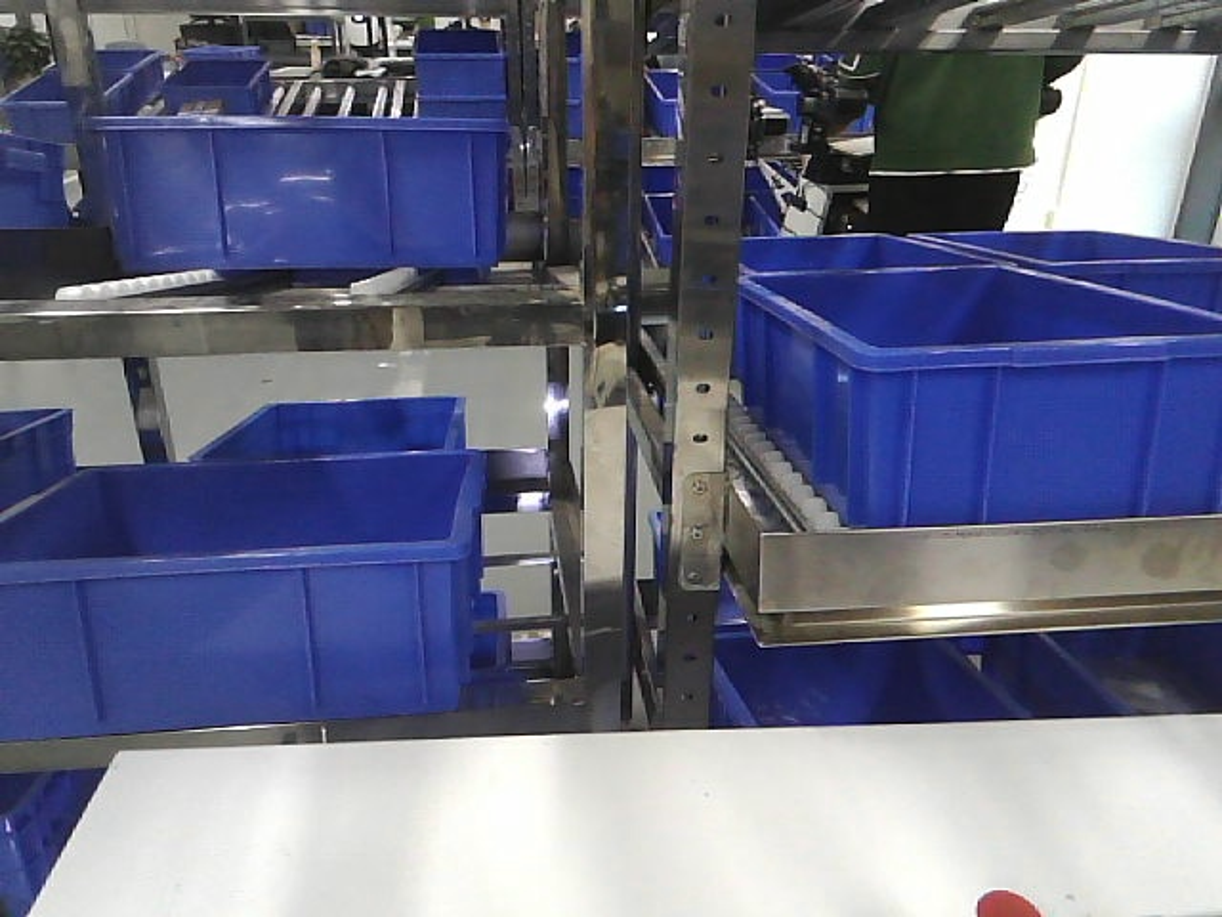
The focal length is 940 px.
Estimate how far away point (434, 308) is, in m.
0.758
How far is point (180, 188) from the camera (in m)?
1.102
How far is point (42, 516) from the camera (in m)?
0.992
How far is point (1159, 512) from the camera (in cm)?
78.9
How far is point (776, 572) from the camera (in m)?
0.756
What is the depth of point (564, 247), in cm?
143.6
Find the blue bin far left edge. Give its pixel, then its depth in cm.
(37, 442), 139.5 cm
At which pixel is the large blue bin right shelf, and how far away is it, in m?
(951, 390), 0.746 m
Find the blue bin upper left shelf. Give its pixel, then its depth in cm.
(260, 195), 110.8 cm
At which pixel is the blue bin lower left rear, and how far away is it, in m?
(340, 426), 1.565 m
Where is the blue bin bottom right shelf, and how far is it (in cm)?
(1062, 673), 132.6 cm
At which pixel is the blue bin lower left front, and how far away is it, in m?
(168, 595), 0.845 m
